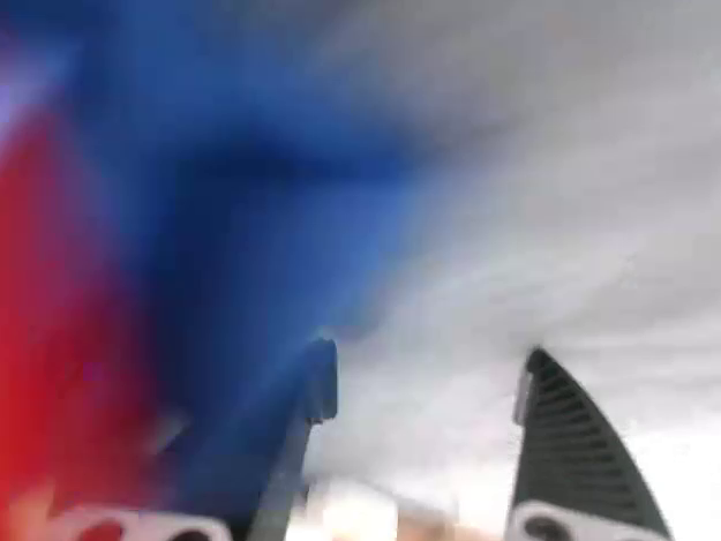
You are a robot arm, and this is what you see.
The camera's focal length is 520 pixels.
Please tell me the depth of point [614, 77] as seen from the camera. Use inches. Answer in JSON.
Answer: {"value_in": 3.9}
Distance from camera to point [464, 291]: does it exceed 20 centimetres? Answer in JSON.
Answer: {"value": false}
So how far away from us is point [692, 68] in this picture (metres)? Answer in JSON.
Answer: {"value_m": 0.094}
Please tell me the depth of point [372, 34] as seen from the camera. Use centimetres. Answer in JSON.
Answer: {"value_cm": 10.0}
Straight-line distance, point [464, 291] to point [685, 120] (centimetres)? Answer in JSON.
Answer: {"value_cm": 7.8}
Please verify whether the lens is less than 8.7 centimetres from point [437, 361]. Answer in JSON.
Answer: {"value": false}
